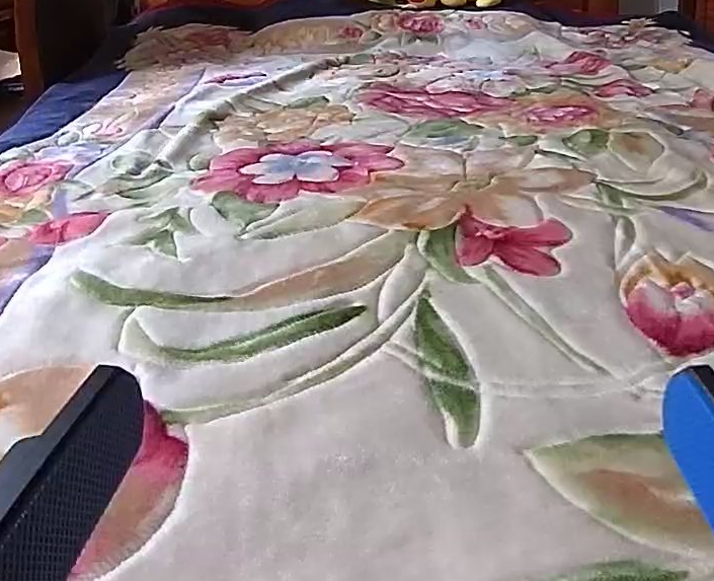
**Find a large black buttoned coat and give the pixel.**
Not in frame

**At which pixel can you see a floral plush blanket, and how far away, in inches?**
(377,168), 22.9 inches

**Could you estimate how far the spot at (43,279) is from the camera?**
16.1 inches

